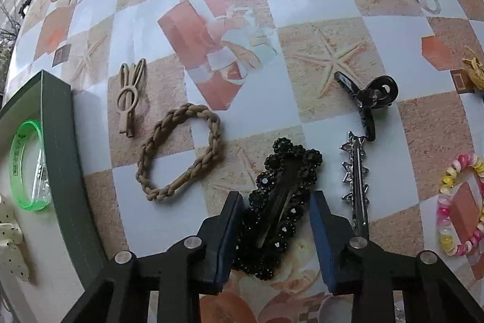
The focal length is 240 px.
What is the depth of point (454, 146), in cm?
13.4
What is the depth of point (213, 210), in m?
0.127
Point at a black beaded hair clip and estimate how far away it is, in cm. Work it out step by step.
Location: (278, 200)
Edges: (248, 198), (299, 219)
Size in the image = √((299 - 248)² + (219 - 198)²) = 55 px
True size ≈ 2.9 cm
Distance from the camera = focal length × true size / size in the image = 240 × 2.9 / 55 = 12.7 cm
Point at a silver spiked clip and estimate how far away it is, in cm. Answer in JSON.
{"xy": [355, 171], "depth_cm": 12.7}
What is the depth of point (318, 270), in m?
0.122
